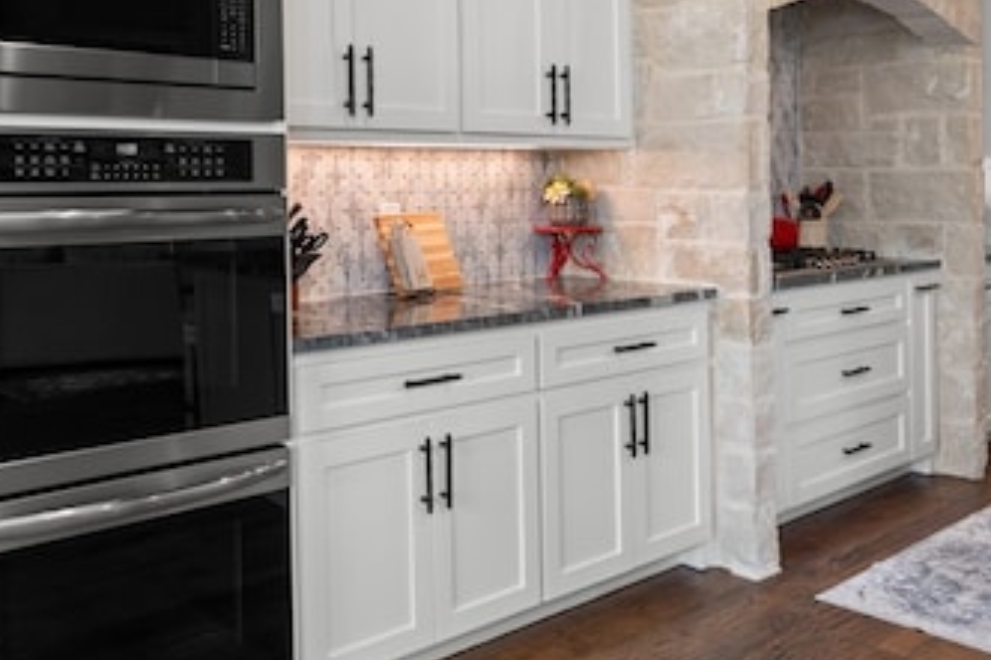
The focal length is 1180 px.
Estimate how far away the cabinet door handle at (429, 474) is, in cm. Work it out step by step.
Opposite edges: (428, 437), (428, 513)
Physical size ≈ 18.5 cm
Size in the image = 513 - 437 = 76 px
Depth = focal length × physical size / size in the image = 1180 × 18.5 / 76 = 287.2 cm
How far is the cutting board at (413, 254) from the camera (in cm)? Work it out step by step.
Opposite edges: (374, 218), (462, 289)
Physical size ≈ 35.3 cm
Size in the image = √((462 - 374)² + (289 - 218)²) = 113 px
Depth = focal length × physical size / size in the image = 1180 × 35.3 / 113 = 368.6 cm
